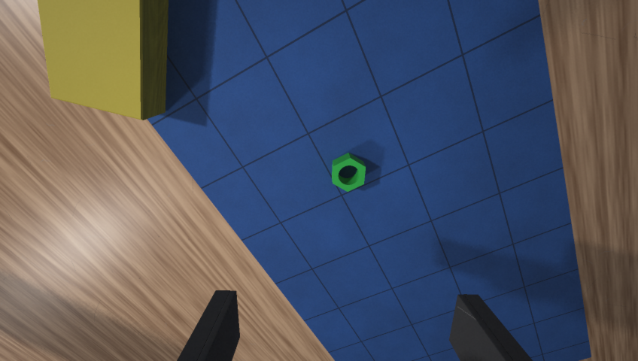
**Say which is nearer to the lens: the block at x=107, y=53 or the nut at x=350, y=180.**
the block

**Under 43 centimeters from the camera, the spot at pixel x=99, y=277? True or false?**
true

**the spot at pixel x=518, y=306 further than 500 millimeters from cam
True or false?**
false

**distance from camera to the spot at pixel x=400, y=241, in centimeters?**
19.5 centimeters

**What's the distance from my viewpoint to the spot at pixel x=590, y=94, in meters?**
0.154 meters

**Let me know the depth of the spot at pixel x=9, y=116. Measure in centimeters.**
15.7 centimeters

